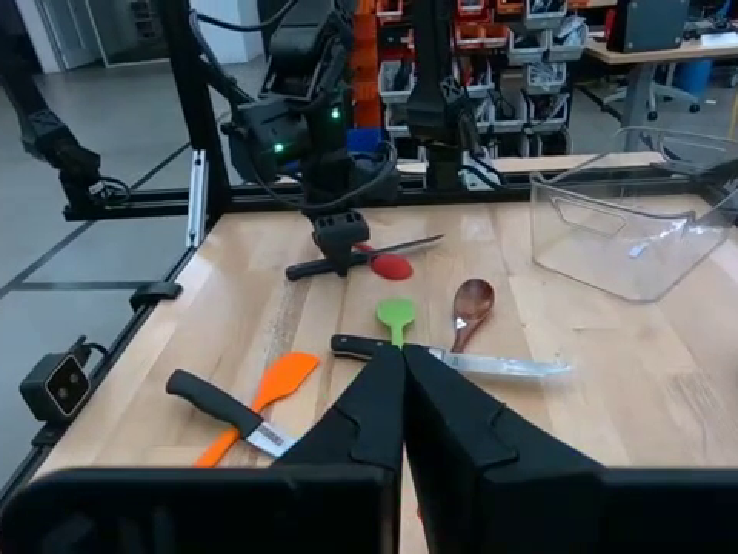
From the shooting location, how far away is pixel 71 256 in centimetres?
257.2

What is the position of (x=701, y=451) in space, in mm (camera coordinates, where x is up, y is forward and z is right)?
(-130, 376, 247)

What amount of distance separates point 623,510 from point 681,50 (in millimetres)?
2604

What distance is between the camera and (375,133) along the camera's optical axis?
8.462ft

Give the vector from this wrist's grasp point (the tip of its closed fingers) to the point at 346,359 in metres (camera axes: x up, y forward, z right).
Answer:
(-0.062, 0.380, -0.029)

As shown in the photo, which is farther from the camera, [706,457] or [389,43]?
[389,43]

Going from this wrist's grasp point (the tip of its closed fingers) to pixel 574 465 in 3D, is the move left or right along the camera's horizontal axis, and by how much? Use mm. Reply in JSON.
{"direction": "right", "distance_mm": 18}

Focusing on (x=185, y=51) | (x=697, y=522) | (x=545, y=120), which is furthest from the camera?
(x=545, y=120)

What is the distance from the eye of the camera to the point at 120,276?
2.366m

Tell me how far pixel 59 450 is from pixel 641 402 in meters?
0.495

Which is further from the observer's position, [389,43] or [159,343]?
[389,43]

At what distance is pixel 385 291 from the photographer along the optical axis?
1.919 feet

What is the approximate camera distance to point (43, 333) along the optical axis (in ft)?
6.560

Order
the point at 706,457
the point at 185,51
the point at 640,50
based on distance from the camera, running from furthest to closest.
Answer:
the point at 640,50, the point at 185,51, the point at 706,457

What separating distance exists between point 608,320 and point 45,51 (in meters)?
7.097

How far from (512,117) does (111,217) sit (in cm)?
201.2

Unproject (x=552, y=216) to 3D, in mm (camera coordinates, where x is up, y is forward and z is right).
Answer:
(68, 566, 205)

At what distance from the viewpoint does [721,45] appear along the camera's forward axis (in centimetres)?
206.7

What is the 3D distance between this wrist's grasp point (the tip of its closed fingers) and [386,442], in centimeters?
4.6

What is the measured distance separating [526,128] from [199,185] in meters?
1.988

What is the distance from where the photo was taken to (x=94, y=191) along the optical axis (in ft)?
2.730

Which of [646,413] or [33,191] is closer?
[646,413]

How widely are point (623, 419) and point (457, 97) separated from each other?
0.469 m

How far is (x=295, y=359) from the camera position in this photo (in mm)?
490

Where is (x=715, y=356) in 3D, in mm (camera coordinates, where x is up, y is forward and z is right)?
(-72, 458, 313)

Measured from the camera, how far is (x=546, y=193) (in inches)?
22.03

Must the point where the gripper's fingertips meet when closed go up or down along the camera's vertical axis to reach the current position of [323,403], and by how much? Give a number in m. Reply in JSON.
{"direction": "down", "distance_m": 0.094}
